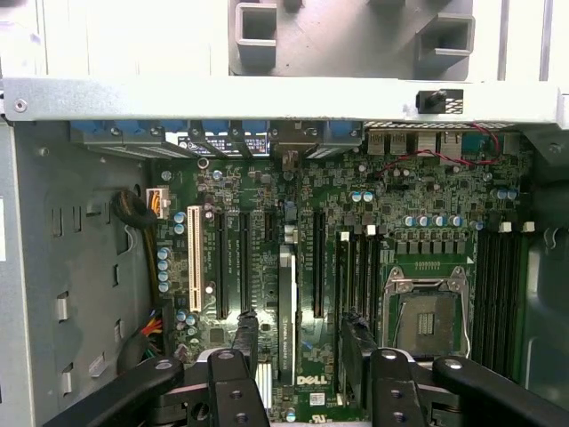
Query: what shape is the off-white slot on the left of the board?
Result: long, thin rectangle
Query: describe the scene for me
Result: An open Dell desktop computer case is seen from above, with a green motherboard full of slots and small components inside. Grey metal case walls surround the board, and a few wires run along the left and top. Two black gripper fingers reach in from the bottom of the view.
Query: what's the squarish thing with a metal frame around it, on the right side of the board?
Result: It's a CPU socket with its metal retention frame.
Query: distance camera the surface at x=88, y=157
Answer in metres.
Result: 0.197 metres
